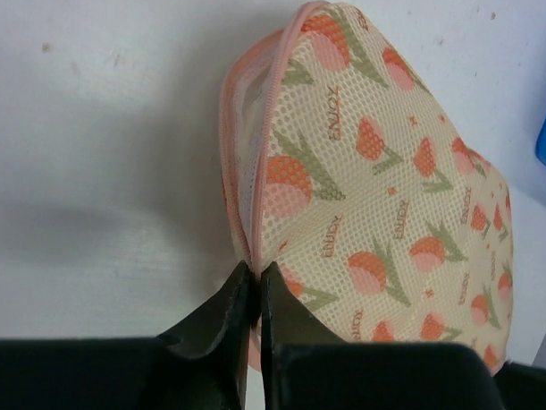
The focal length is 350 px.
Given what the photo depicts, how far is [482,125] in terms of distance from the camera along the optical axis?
12.51 inches

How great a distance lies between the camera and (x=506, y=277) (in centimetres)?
27.6

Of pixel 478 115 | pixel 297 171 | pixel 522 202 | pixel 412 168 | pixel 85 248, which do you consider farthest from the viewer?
pixel 522 202

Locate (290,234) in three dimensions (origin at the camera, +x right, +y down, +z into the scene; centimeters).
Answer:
(0.8, 1.2, 14.7)

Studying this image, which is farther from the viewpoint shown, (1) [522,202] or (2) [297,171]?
(1) [522,202]

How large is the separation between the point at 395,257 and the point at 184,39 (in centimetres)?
15.5

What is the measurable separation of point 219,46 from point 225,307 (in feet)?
0.44

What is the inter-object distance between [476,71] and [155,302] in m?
0.31

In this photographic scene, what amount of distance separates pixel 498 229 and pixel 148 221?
0.818ft

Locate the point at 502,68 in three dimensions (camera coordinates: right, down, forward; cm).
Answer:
(21.0, -12.5, 31.1)

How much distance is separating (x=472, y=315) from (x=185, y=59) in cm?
24.8

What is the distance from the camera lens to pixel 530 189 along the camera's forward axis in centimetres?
40.9

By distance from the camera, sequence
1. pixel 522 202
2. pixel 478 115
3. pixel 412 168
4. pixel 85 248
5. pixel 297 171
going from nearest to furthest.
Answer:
pixel 297 171, pixel 85 248, pixel 412 168, pixel 478 115, pixel 522 202

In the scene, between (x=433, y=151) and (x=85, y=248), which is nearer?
(x=85, y=248)

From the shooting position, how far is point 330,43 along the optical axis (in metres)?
0.15

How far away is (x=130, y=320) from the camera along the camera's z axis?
7.39 inches

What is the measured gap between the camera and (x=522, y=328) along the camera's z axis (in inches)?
20.86

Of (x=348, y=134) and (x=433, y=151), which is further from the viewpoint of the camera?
(x=433, y=151)

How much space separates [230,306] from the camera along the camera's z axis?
9.4cm

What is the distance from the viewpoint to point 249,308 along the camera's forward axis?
93 millimetres

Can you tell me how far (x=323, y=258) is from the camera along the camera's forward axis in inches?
6.41

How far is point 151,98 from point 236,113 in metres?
0.04

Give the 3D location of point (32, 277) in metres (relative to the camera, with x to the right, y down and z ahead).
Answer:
(-0.109, 0.032, 0.158)
